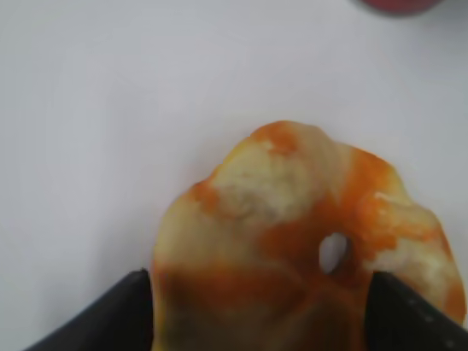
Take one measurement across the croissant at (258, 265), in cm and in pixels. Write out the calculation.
True span ≈ 9.2 cm
Edges: (152, 265), (454, 265)
Apparent span = 454 - 152 = 302 px
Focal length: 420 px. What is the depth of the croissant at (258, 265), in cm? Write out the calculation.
Depth = focal length * true span / apparent span = 420 * 9.2 / 302 = 12.8 cm
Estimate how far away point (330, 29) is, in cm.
14.6
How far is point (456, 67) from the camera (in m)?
0.152
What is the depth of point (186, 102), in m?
0.143
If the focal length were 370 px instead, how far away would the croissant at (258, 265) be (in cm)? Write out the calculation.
Depth = focal length * true span / apparent span = 370 * 9.2 / 302 = 11.3 cm
